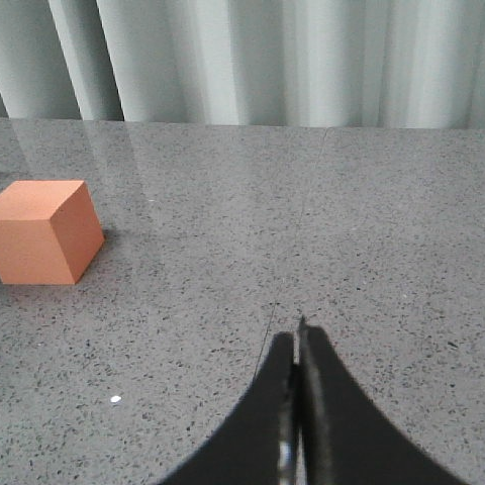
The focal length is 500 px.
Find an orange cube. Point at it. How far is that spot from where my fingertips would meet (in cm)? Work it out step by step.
Where the fingertips would meet: pixel (303, 367), depth ≈ 11.7 cm
Orange cube: pixel (41, 234), depth ≈ 36.9 cm
Forward = object depth - fingertip depth = 36.9 - 11.7 = 25.2 cm
Right of the fingertips ≈ -18.6 cm
Down from the fingertips ≈ -2.9 cm
Straight-line distance = sqrt(forward^2 + right^2 + down^2) = sqrt(25.2^2 + (-18.6)^2 + (-2.9)^2) = 31.5 cm
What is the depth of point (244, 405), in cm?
8.2
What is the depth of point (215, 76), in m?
0.62
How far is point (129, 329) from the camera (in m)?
0.35
